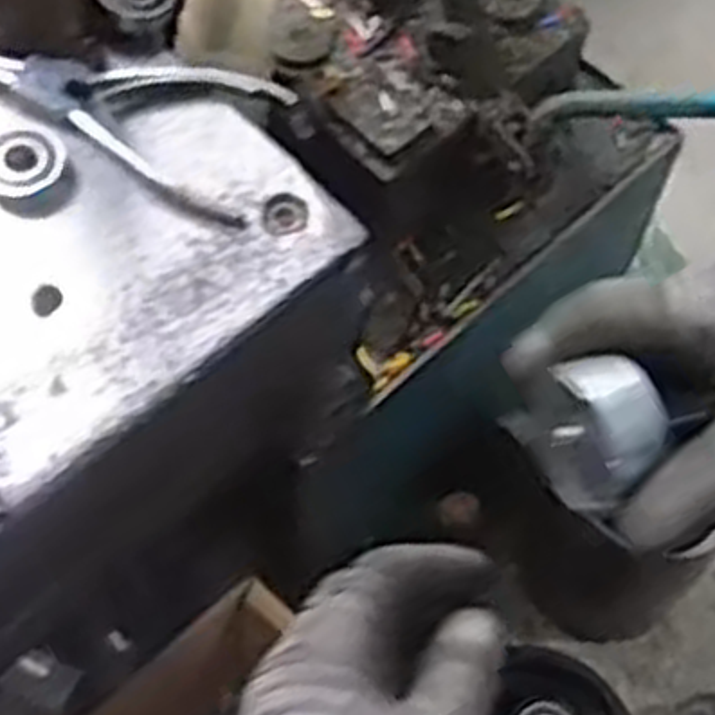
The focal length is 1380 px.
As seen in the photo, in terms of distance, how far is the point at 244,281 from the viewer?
0.567 m

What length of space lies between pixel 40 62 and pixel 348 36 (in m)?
0.199

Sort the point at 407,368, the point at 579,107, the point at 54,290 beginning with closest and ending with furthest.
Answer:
the point at 54,290 < the point at 579,107 < the point at 407,368

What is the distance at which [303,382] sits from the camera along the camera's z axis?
0.645m

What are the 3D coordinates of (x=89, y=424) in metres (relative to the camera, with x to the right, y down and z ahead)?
(-0.103, 0.026, 0.533)

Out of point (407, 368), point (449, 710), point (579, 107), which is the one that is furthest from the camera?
point (407, 368)

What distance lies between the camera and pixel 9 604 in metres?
0.617

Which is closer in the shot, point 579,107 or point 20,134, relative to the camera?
point 20,134

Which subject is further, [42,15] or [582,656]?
[582,656]

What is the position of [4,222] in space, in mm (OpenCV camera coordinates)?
(-146, -56, 578)

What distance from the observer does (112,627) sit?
34.75 inches

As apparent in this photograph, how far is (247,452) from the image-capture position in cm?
65.2

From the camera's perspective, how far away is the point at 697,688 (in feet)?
3.163

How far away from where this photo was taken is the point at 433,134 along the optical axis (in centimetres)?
72.5

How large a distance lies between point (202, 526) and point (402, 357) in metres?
0.166

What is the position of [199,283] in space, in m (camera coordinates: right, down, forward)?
(-0.065, -0.030, 0.566)

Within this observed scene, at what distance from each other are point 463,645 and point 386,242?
325 millimetres

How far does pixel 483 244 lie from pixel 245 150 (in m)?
0.261

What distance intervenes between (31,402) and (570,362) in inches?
8.50

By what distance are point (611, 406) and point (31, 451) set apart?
22.3cm

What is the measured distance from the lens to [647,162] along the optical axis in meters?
0.853

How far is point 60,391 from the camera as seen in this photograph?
0.543 metres
